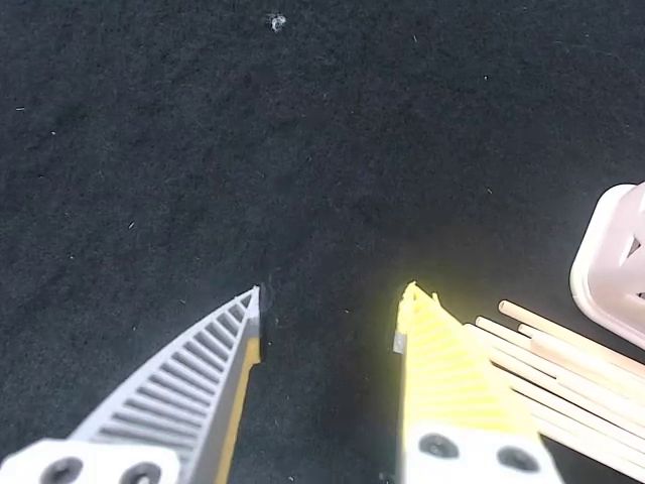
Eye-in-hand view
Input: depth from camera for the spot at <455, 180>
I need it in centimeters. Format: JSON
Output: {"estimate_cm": 21.8}
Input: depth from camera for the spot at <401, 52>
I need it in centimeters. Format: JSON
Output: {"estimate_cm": 23.5}
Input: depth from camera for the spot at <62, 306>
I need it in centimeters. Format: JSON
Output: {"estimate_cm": 18.7}
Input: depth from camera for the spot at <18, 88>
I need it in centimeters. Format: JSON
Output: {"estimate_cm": 20.7}
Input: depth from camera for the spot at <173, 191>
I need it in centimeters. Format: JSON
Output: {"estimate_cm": 20.3}
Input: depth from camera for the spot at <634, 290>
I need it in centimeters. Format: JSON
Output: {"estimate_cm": 18.8}
